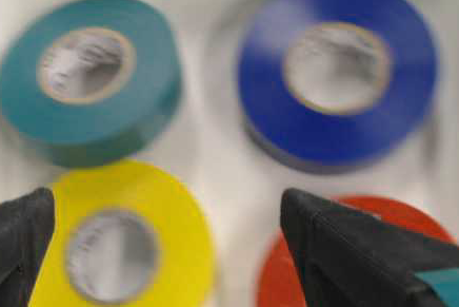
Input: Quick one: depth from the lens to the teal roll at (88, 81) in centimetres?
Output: 25.3 centimeters
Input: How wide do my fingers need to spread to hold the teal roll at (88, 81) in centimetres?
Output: 6.8 centimeters
